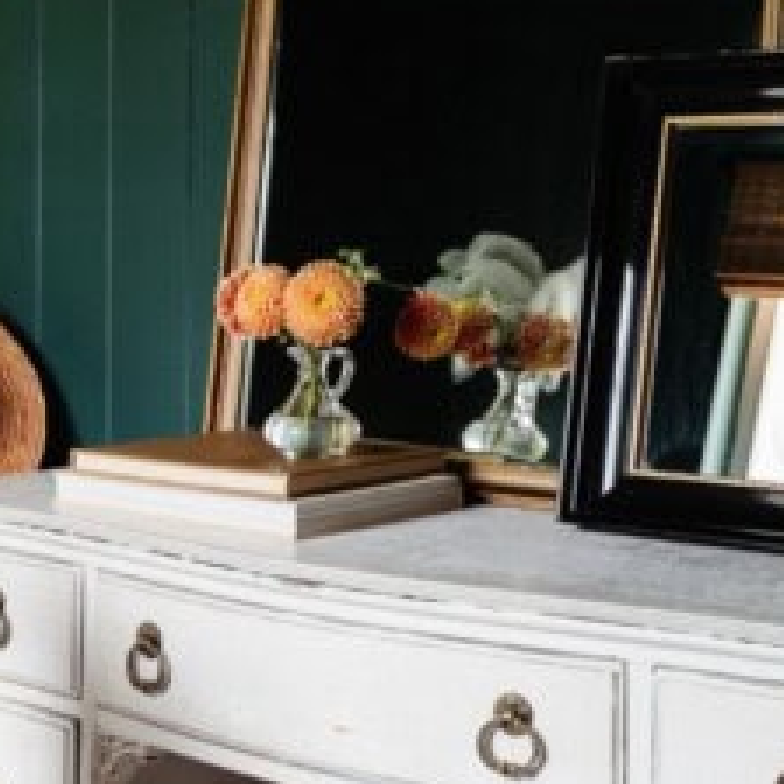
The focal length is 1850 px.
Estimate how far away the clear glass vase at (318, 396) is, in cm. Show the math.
Edge pixels: (299, 345), (299, 460)
Real span ≈ 12.9 cm
Span in the image = 460 − 345 = 115 px
Depth = focal length × real span ÷ span in the image = 1850 × 12.9 ÷ 115 = 207.5 cm
